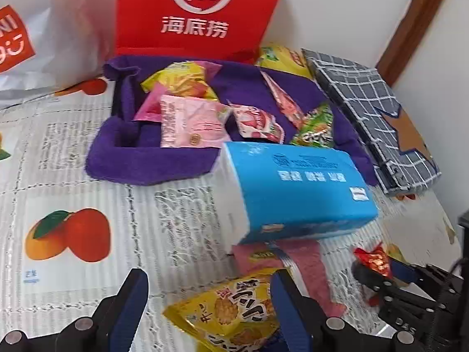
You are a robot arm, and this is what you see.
Using a depth slice that isolates whichever of the yellow snack packet at (233, 318) and the pink packet at (194, 122) is nearer, would the slice contain the pink packet at (194, 122)?
Answer: no
Sweeping your gaze up the frame from its lower edge, which would you notice first, the yellow snack packet at (233, 318) or the blue tissue pack?
Answer: the yellow snack packet
If a card slides sideways across the lens and the blue tissue pack is still visible after the pink packet at (194, 122) is hidden, which side did the card come from, right or left?
Answer: left
In OpenGL-style texture coordinates with v = 0 at the bottom of the image, which has the smaller v, the blue tissue pack or the pink packet at (194, 122)?
Answer: the blue tissue pack
After rotating the image 180 degrees, does the blue tissue pack appear to the left of the pink packet at (194, 122)?
Answer: yes
